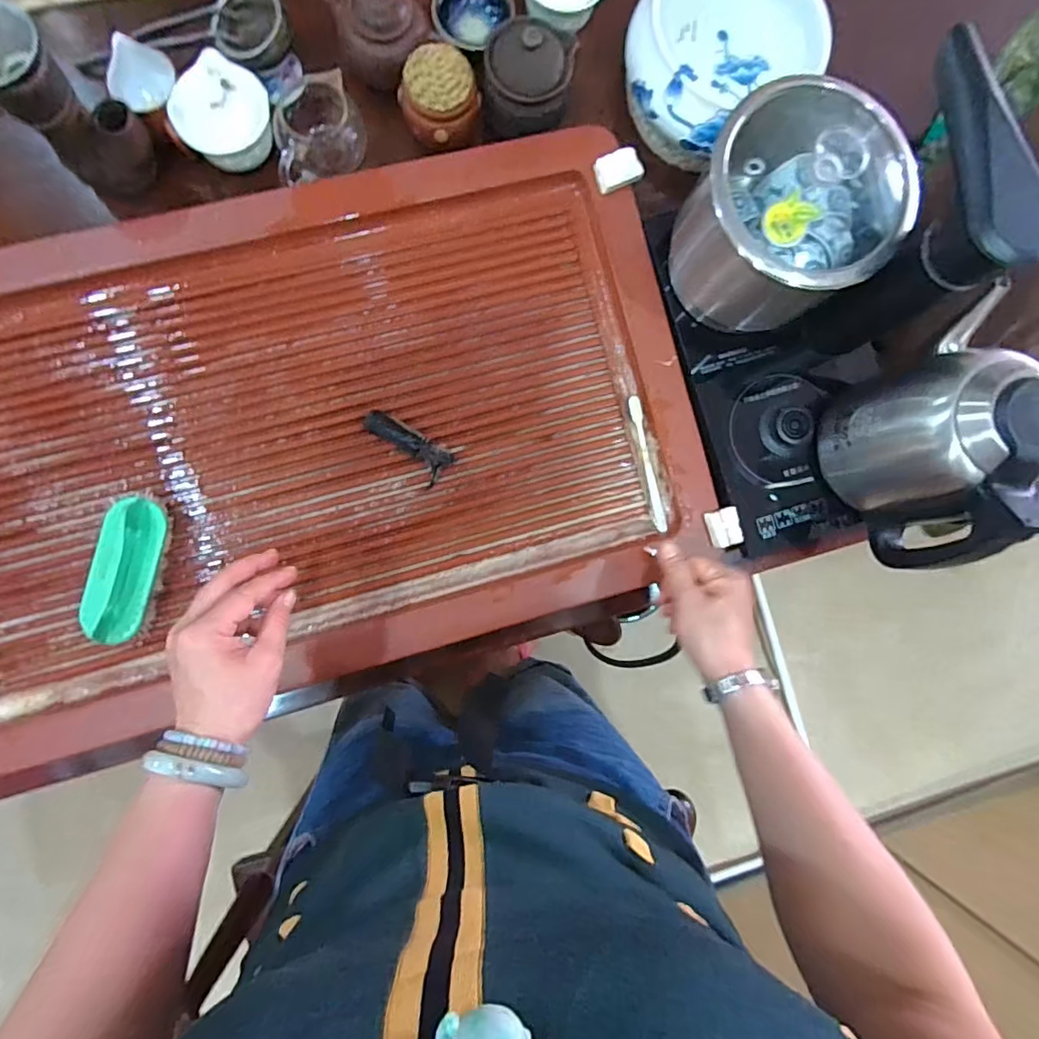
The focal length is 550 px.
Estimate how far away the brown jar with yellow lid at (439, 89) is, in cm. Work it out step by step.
Endpoints: (439, 41), (439, 150)
True size: about 11.2 cm
Size in the image = 150 - 41 = 109 px
Depth = focal length * true size / size in the image = 550 * 11.2 / 109 = 56.5 cm
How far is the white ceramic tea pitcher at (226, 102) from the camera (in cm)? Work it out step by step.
Endpoints: (175, 82), (272, 146)
True size: about 11.6 cm
Size in the image = sqrt((272 - 175)^2 + (146 - 82)^2) = 116 px
Depth = focal length * true size / size in the image = 550 * 11.6 / 116 = 55.0 cm
